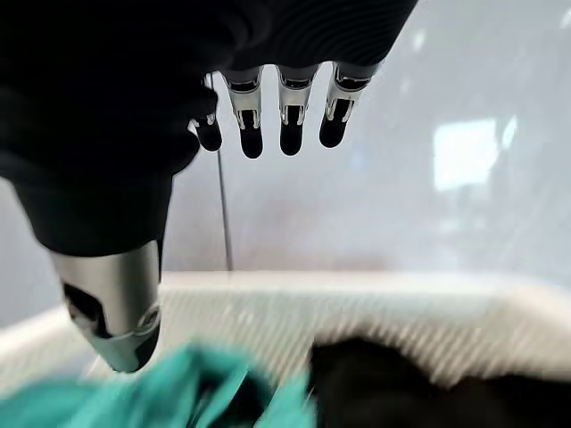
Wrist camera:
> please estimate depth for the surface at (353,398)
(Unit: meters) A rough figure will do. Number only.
0.14
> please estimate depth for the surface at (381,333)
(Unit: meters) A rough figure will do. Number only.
0.24
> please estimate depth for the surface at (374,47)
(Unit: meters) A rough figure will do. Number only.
0.09
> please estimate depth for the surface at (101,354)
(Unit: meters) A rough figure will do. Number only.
0.09
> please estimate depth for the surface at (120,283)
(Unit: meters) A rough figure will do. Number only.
0.07
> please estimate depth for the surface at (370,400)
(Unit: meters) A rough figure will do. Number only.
0.14
